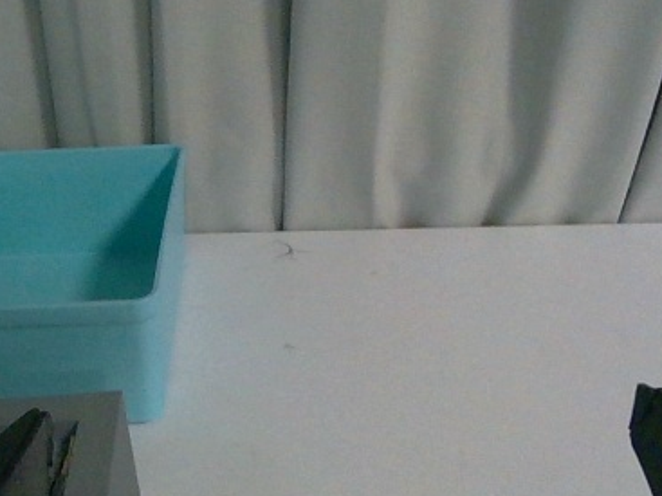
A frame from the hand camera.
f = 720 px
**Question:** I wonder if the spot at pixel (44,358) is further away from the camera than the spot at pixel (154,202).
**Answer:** No.

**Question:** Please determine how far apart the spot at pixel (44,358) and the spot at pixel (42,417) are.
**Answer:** 351 mm.

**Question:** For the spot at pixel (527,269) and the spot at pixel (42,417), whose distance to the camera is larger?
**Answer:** The spot at pixel (527,269).

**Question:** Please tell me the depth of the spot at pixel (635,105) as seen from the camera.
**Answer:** 649 mm.

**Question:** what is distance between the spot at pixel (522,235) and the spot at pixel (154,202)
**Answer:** 345 mm.

